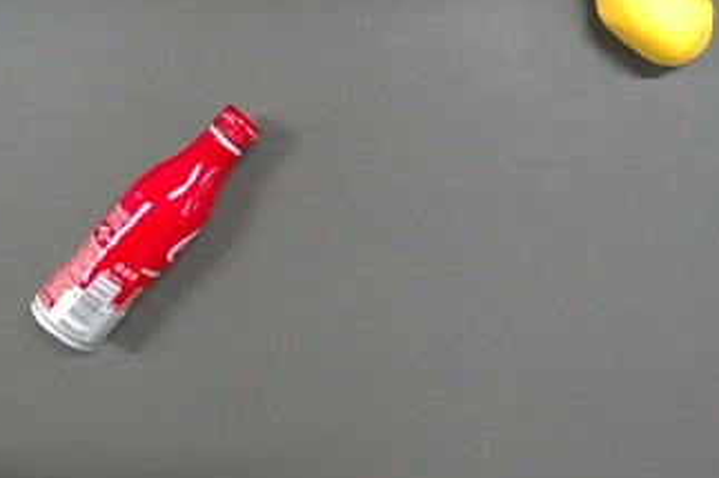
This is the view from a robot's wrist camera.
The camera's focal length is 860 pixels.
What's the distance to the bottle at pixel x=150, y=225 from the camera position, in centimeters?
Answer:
53 centimeters
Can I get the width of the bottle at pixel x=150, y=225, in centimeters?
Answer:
5 centimeters
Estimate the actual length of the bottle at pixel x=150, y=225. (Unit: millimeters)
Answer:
182 millimeters
